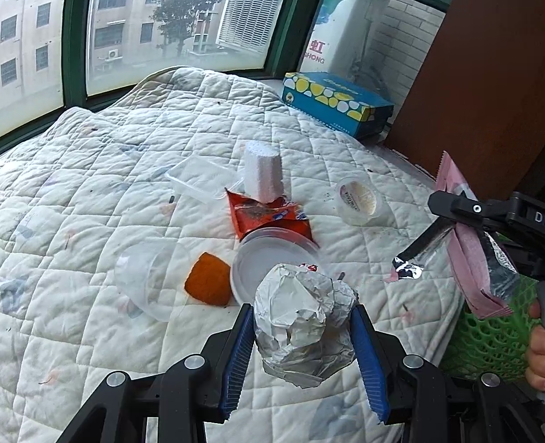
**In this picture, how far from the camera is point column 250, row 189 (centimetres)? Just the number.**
33.2

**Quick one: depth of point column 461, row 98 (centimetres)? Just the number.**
40.2

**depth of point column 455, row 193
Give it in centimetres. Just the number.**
16.5

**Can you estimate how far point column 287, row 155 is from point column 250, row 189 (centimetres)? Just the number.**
13.4

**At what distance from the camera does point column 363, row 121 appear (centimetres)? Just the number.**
50.7

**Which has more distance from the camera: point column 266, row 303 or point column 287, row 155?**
point column 287, row 155

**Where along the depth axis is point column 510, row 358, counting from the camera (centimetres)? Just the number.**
21.9

